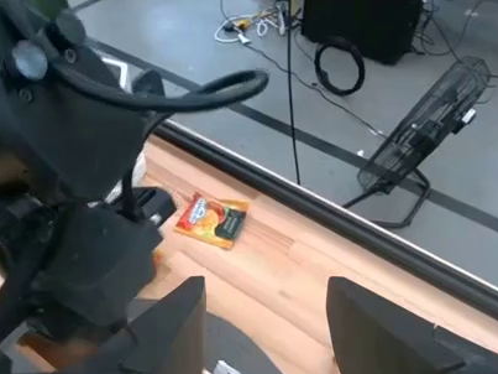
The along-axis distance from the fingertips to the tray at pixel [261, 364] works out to 219 millimetres.
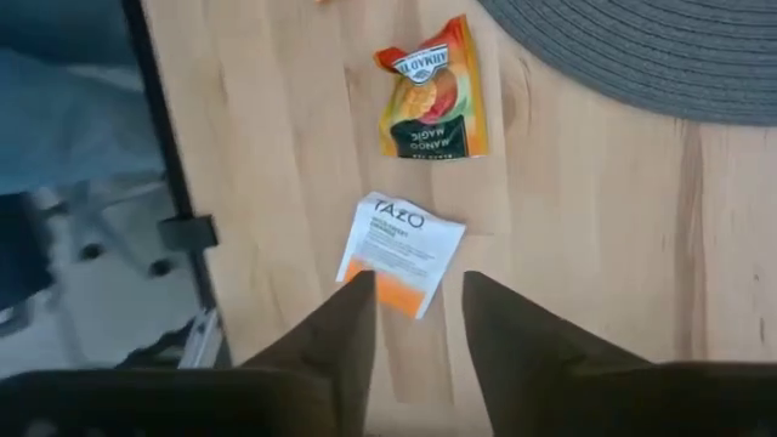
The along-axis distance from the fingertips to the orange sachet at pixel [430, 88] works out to 129 millimetres.
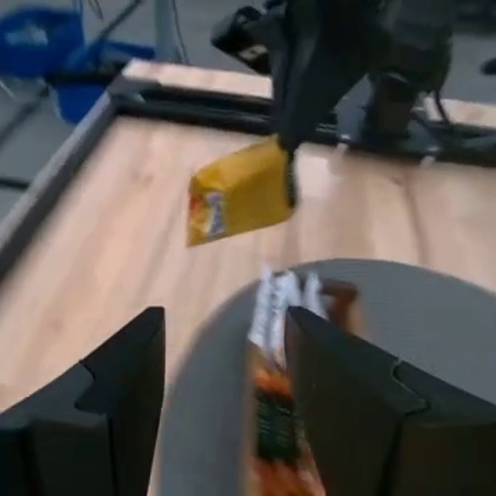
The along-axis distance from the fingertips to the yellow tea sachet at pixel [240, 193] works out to 151 millimetres.
